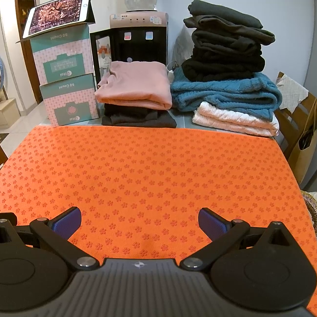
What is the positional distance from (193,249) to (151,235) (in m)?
0.07

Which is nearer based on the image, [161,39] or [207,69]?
[207,69]

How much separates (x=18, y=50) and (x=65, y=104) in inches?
100.06

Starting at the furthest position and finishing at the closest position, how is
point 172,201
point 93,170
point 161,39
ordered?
1. point 161,39
2. point 93,170
3. point 172,201

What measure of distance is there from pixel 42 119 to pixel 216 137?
2414 millimetres

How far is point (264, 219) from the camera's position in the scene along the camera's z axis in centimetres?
29.5

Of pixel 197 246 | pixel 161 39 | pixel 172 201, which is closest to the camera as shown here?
pixel 197 246

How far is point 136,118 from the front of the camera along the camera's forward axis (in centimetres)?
49.0

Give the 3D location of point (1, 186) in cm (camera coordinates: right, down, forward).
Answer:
(-38.4, 6.5, 31.8)

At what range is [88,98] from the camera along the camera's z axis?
1.595ft

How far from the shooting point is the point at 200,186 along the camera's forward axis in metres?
0.35

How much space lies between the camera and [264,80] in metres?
0.39

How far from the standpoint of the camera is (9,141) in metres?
1.73

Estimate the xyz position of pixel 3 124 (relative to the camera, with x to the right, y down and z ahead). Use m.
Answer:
(-2.245, -0.535, 1.910)

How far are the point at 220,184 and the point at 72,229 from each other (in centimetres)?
31.5

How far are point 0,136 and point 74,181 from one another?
99.91 inches

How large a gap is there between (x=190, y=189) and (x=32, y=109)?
3001mm

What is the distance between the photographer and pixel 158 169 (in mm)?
385

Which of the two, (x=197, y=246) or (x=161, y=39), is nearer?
(x=197, y=246)

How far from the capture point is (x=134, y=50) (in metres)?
0.79

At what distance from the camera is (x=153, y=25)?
2.203 ft

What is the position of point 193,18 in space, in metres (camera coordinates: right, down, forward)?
(0.111, -0.400, 0.398)

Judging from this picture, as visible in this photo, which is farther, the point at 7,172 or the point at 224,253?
the point at 7,172
